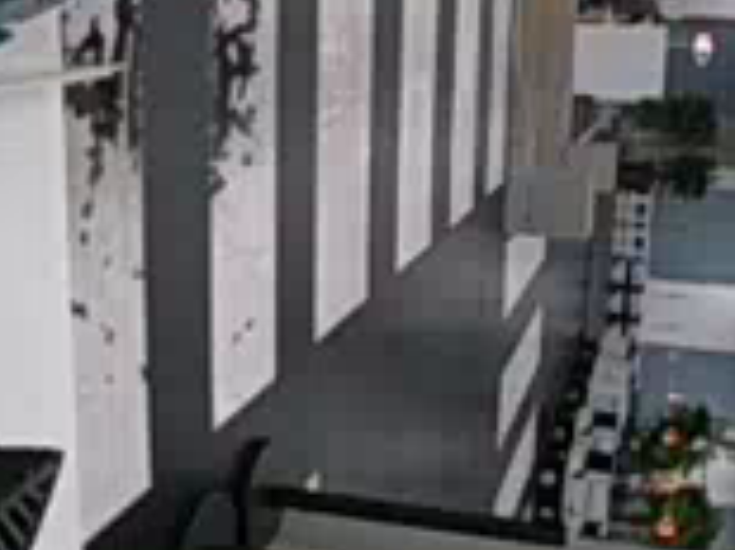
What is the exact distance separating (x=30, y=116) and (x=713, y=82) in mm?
14260

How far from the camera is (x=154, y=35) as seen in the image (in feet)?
7.227

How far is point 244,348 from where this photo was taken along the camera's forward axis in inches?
112.15

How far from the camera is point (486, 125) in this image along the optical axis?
19.006 feet

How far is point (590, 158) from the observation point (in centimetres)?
816.9

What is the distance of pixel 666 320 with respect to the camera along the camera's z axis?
1464.0 cm

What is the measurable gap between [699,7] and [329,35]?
38.205ft

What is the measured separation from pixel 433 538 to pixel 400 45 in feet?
6.112

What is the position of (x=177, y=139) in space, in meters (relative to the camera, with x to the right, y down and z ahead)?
(-0.431, -0.312, 2.363)

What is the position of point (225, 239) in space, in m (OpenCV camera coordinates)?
(-0.361, -0.095, 2.662)

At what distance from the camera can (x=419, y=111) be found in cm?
438.9

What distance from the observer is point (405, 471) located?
188.17 inches

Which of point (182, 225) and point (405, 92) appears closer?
point (182, 225)

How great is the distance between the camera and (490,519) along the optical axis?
9.458ft

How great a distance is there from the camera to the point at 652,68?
8.650 m

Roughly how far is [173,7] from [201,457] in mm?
1125

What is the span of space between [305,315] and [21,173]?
105.65 inches

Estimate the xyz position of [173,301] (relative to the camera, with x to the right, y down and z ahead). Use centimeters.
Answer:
(-44.6, 5.6, 241.9)

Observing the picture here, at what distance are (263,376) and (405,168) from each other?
5.024 feet

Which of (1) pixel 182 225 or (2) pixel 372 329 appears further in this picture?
(2) pixel 372 329
